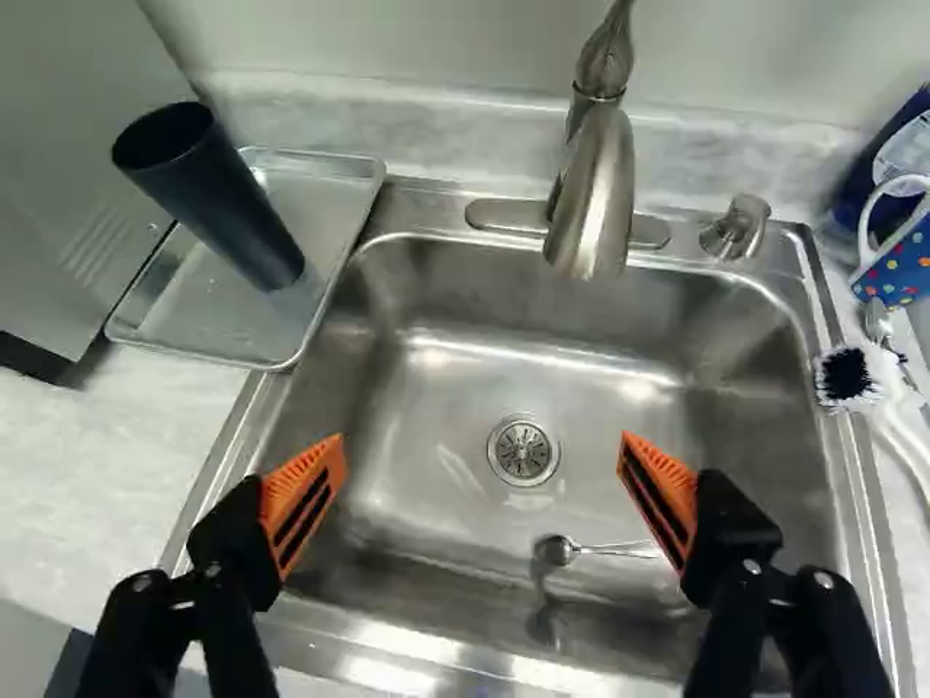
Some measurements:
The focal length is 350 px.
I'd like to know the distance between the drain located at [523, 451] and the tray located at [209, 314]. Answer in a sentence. I'd say 45.4cm.
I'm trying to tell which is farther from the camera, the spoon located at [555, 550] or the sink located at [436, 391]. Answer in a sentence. I'd go with the sink.
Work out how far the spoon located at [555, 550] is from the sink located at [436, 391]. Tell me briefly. Roughly 29.5cm.
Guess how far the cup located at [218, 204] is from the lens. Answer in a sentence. I'd estimate 30.6cm.
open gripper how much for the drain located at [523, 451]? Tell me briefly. 11.0cm or so.
